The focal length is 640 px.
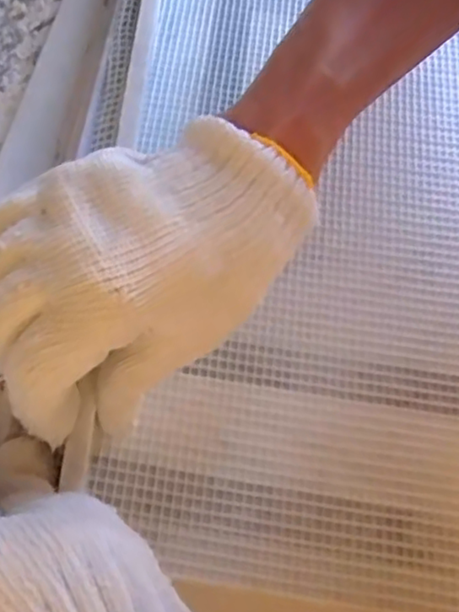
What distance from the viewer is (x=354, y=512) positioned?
0.905 ft

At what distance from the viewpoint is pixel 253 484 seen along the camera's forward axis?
0.898ft

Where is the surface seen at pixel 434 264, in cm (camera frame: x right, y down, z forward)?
(9.6, -2.1, 32.2)

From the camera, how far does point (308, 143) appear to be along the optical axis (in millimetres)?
240

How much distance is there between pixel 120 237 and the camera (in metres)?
0.211

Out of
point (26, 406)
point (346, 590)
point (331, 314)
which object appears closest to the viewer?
point (26, 406)

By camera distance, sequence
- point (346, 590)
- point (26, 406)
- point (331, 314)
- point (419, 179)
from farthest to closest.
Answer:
point (419, 179) > point (331, 314) > point (346, 590) > point (26, 406)

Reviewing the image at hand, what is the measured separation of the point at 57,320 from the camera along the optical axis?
0.209 m

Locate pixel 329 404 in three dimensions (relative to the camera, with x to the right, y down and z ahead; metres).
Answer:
(0.042, 0.041, 0.290)

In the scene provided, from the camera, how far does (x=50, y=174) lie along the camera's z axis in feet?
0.786

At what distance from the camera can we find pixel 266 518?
27.0 cm

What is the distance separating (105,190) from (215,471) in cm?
12.5

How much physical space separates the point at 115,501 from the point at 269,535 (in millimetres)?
62

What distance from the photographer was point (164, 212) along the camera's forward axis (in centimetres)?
21.9

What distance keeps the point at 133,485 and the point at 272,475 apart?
5.7 centimetres

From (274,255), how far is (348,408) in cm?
9.1

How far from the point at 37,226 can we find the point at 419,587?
200mm

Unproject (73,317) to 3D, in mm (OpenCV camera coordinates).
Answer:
(-51, 4, 206)

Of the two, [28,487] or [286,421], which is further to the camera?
[286,421]

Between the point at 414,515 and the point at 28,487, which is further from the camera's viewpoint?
the point at 414,515

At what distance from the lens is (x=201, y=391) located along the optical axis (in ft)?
0.930

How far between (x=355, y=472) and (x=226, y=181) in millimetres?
135

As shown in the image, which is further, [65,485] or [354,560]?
[354,560]
